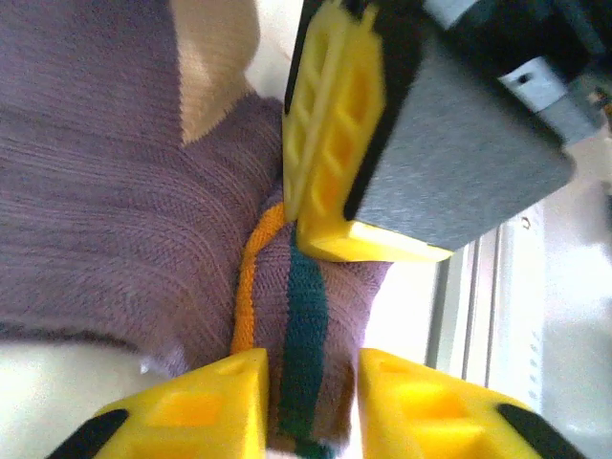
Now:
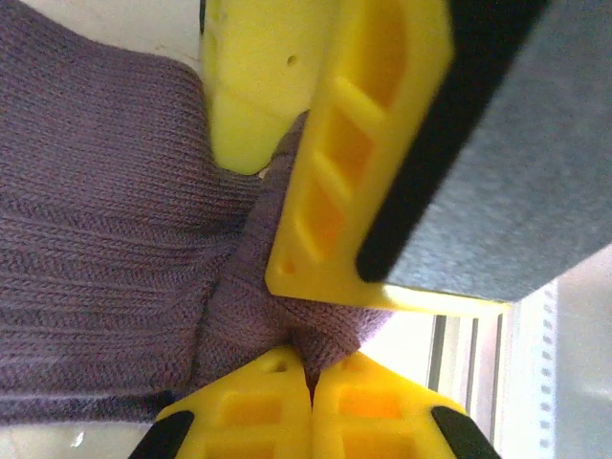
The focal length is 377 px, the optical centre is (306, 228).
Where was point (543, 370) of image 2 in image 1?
[530, 378]
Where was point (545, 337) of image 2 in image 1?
[532, 346]
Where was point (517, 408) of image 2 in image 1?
hidden
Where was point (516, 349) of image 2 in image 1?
[506, 350]
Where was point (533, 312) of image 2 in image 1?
[520, 320]
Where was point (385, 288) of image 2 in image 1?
on the gripper
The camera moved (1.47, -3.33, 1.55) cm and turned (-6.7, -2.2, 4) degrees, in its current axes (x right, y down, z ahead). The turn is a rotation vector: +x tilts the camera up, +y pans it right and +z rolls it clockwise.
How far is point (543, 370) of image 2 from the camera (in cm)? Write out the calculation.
Match in image 1: (530, 378)
Lens distortion: small
Corrected for the turn = (530, 378) rotated by (6.7, 2.2, -4) degrees = (550, 316)
Parallax in y = 316 - 370 = -54 px
Pixels from centre = 316 - 228 = 88 px
Depth = (focal length * move down - pixels from centre * move ahead) / parallax = (377 * (-3.33) - 88 * 1.55) / (-54) = (-1255.41 - 136.4) / (-54) = -1391.81 / (-54) = 25.8 cm
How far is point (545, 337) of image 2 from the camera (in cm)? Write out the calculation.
Match in image 1: (532, 346)
Lens distortion: small
Corrected for the turn = (532, 346) rotated by (6.7, 2.2, -4) degrees = (552, 285)
Parallax in y = 285 - 337 = -52 px
Pixels from centre = 285 - 228 = 57 px
Depth = (focal length * move down - pixels from centre * move ahead) / parallax = (377 * (-3.33) - 57 * 1.55) / (-52) = (-1255.41 - 88.35) / (-52) = -1343.76 / (-52) = 25.8 cm
